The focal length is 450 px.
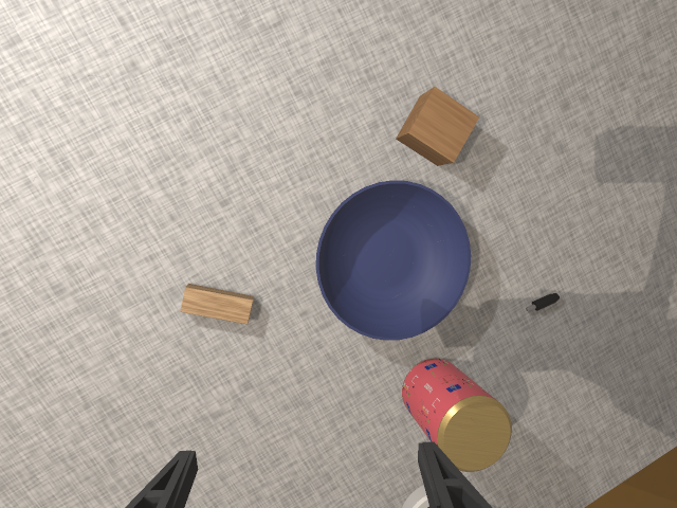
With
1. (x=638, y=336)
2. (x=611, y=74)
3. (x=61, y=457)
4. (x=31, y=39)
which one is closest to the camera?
(x=31, y=39)

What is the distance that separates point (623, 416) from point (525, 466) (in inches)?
5.70

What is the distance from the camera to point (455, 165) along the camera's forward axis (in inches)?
19.46

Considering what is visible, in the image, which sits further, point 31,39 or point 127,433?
point 127,433

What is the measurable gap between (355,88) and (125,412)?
1.340 ft

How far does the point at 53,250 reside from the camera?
0.431 meters

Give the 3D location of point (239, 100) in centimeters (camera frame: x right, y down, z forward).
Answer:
(-9.8, -15.3, 44.6)

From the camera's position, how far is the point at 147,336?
1.496 feet

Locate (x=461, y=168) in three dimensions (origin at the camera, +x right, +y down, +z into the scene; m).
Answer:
(0.136, -0.094, 0.496)

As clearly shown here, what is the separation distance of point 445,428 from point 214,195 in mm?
313

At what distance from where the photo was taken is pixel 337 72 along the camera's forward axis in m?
0.461

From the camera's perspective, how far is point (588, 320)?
21.53 inches

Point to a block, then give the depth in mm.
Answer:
(217, 304), 443 mm

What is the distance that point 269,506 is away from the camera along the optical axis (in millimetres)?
500

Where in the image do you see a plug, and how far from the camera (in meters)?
(544,302), 0.520 meters

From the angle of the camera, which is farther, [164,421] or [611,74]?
[611,74]

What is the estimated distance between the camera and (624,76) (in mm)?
519

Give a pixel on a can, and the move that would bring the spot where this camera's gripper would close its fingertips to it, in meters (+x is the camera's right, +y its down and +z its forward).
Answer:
(457,414), offset (0.118, 0.072, 0.244)

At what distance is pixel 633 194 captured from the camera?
53.8 centimetres

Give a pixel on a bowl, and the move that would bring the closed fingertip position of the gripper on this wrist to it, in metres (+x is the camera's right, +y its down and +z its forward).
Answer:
(392, 260), offset (0.070, -0.065, 0.328)

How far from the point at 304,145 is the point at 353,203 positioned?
81mm
